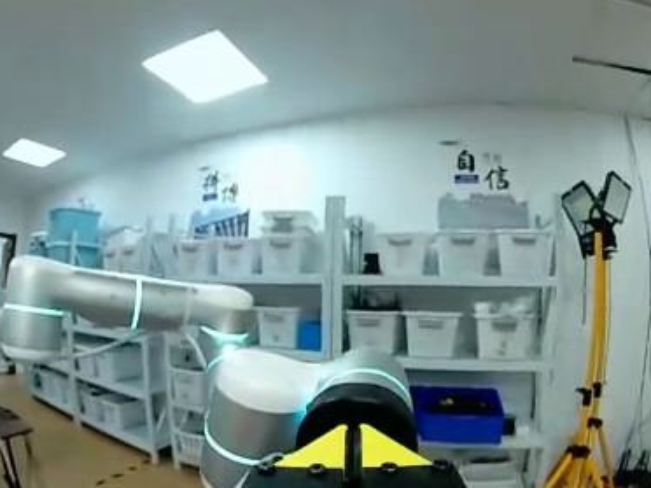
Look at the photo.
### Of the spot at <142, 446> and the spot at <562, 46>, is the latter farther from the camera?
no

### what depth is the spot at <207, 287> at
~0.70 metres

### Distance between the spot at <142, 446> and the spot at <462, 193> please
~2.96 metres

### I want to know how far the spot at <562, 46> is from the spot at <272, 327>.
~2.33 metres

### Report the depth value at the spot at <349, 303>.
~2.04 metres

### What's the distance to the spot at <272, 327> from the camera position?
~2.07 metres

### depth of the spot at <436, 453>
~1.78 metres

### What is the direct line distance between the spot at <207, 287> and the spot at <436, 453>?
~1.77 metres

